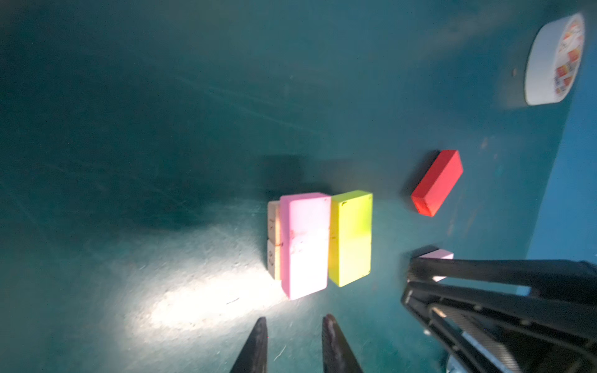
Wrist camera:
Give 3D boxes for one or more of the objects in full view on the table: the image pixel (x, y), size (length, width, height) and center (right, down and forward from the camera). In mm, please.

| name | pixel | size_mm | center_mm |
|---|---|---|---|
| wooden block | [273, 250] | [22, 4, 15] | [-18, 46, 142] |

